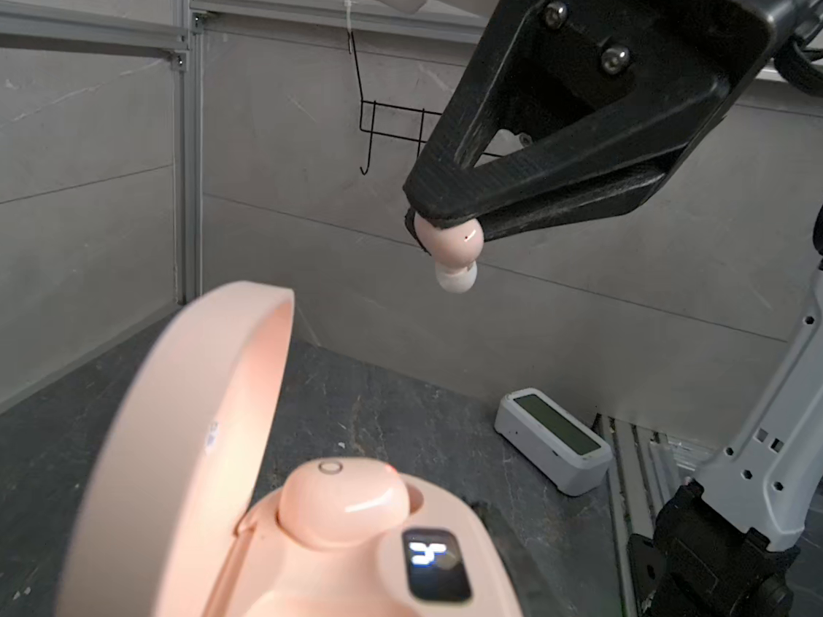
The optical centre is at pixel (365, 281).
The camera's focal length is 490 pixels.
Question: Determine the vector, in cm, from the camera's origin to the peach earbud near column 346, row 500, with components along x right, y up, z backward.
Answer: (-0.3, -3.5, -7.6)

